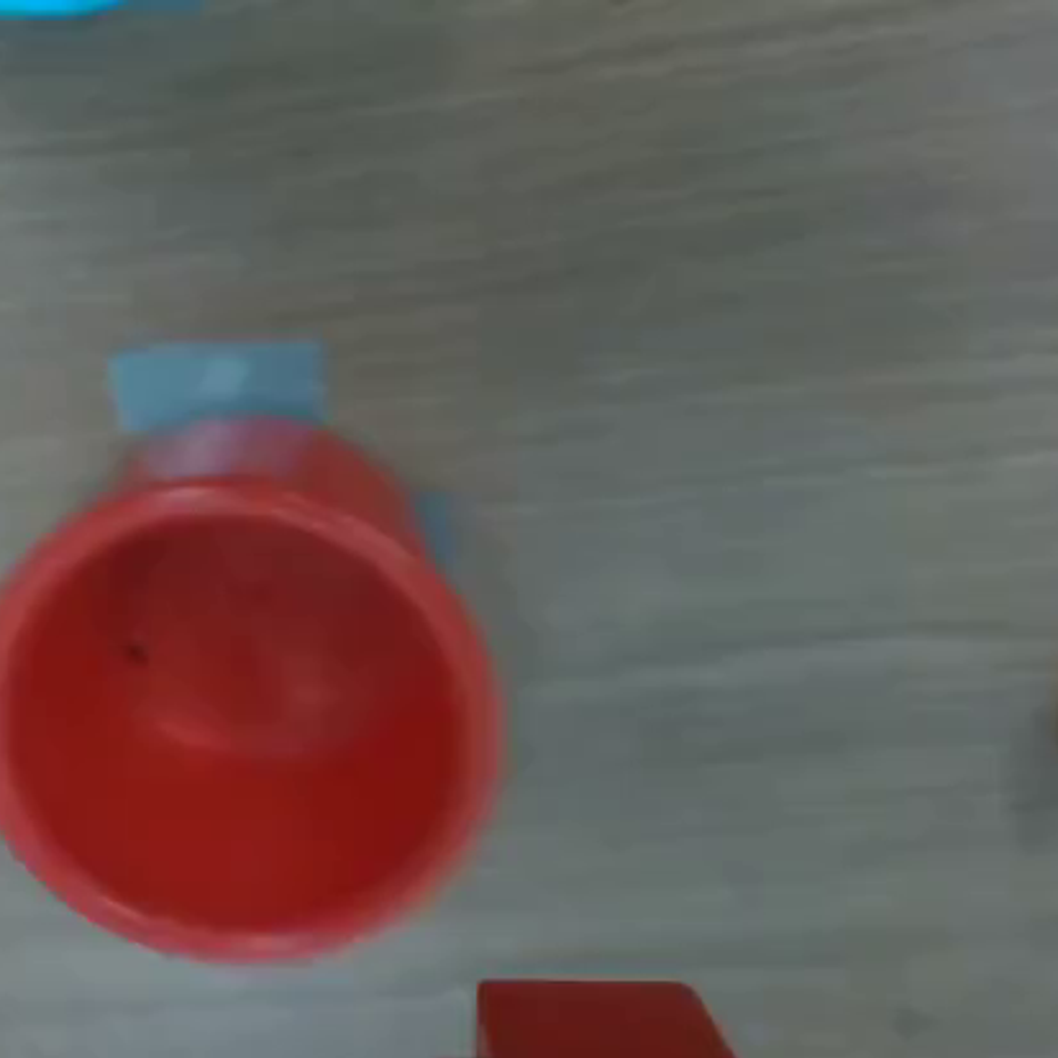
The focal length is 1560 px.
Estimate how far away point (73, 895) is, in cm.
29.1
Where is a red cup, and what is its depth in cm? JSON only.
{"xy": [236, 705], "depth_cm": 34.1}
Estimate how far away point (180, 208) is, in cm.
31.3
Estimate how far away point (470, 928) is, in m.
0.378
